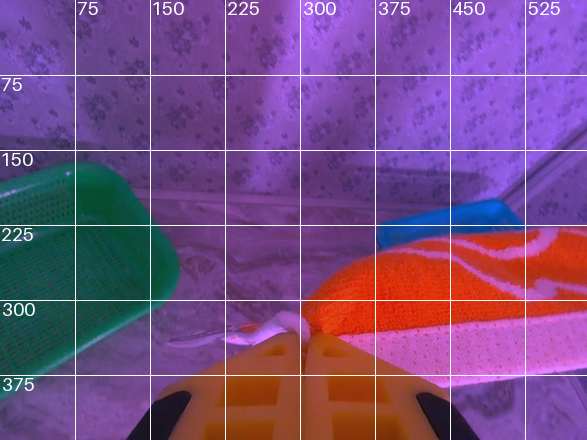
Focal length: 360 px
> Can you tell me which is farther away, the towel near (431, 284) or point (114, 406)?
point (114, 406)
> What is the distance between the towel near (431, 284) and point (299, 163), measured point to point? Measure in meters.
0.588
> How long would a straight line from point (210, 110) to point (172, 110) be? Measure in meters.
0.056
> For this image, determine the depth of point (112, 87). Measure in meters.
0.497
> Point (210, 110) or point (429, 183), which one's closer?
point (210, 110)
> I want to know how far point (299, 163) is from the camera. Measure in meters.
0.687
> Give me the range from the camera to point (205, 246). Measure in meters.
0.625
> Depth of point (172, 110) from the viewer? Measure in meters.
0.543
